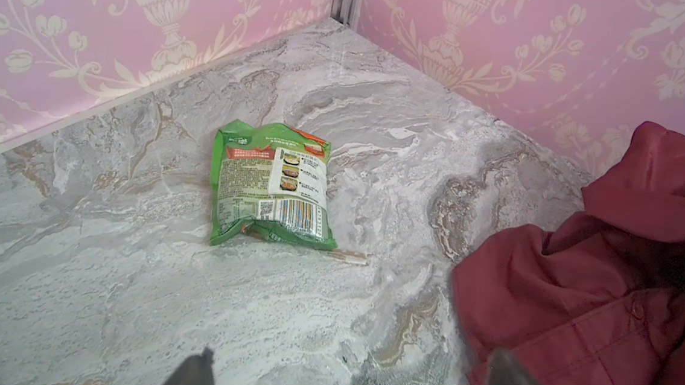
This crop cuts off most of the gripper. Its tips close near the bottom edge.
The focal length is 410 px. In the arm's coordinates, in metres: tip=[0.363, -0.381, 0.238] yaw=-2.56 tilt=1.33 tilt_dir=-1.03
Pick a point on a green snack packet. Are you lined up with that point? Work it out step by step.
Green snack packet: pixel (274, 187)
Going straight down, the gripper lands: below the image
Error right in the image ≈ -0.036 m
Error up in the image ≈ 0.224 m
Image right, in the arm's axes = (cos(yaw), sin(yaw)) = (cos(-2.56), sin(-2.56)) = (-0.836, -0.549)
Image up, in the arm's axes = (-sin(yaw), cos(yaw)) = (0.549, -0.836)
Move = error right × image right + error up × image up = -0.036 × (-0.836, -0.549) + 0.224 × (0.549, -0.836) = (0.153, -0.167) m
New position = tip + move = (0.363, -0.381) + (0.153, -0.167) = (0.516, -0.548) m
Length of the move = √(0.153² + (-0.167)²) = 0.226 m
Lined up (within 0.02 m)? 0.226 ≥ 0.02, so no
